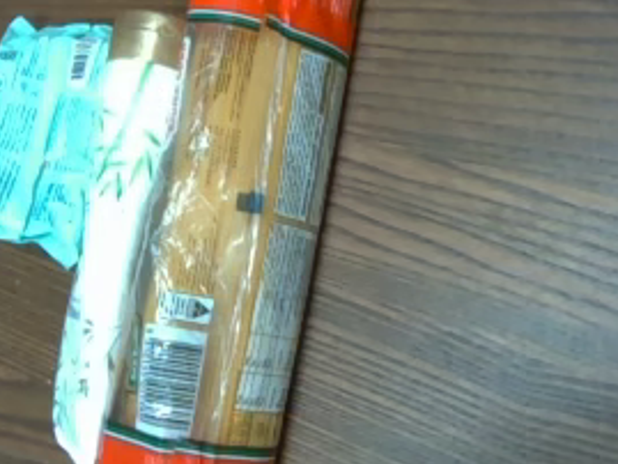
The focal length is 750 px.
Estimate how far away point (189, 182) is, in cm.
31.9
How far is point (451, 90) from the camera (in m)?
0.34
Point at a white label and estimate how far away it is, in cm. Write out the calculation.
Position in the image: (292, 240)
Opposite edges: (259, 410), (295, 228)
Size in pixels = √((295 - 259)² + (410 - 228)²) = 186 px
Real size ≈ 8.1 cm
Depth = focal length · real size / size in pixels = 750 · 8.1 / 186 = 32.7 cm
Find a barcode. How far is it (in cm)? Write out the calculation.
Position in the image: (171, 373)
Opposite edges: (161, 435), (175, 330)
Size in pixels = √((175 - 161)² + (435 - 330)²) = 106 px
Real size ≈ 4.3 cm
Depth = focal length · real size / size in pixels = 750 · 4.3 / 106 = 30.4 cm
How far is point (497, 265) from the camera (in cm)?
31.9
